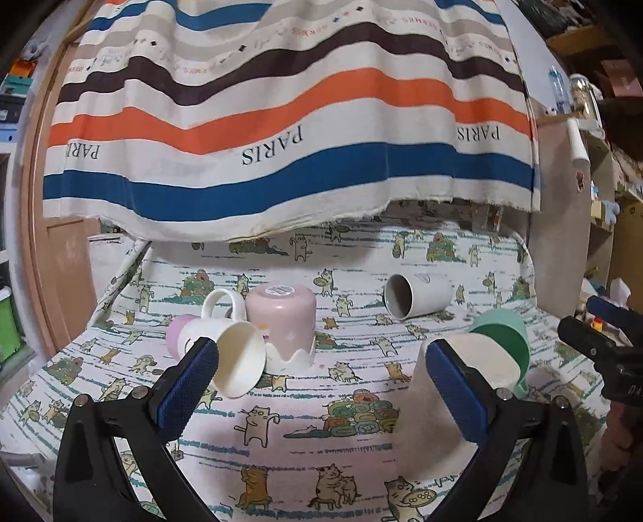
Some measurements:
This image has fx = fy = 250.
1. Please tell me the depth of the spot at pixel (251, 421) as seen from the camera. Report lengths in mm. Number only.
192
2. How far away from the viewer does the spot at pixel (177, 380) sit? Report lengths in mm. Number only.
72
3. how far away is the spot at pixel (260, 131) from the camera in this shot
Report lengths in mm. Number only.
385
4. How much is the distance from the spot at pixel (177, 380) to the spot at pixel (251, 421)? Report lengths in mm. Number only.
157
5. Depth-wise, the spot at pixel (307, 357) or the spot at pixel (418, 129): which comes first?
spot at pixel (307, 357)
